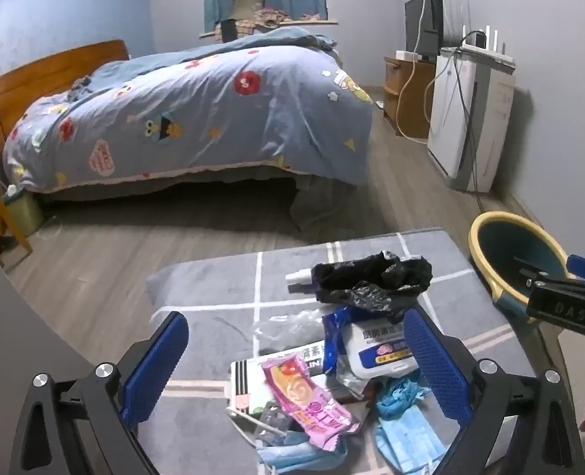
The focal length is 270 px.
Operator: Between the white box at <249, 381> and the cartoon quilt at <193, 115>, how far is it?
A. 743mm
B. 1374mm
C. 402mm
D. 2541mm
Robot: A
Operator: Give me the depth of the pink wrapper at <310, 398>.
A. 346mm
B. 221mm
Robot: B
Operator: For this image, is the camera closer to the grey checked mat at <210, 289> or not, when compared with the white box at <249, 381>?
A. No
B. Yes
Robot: A
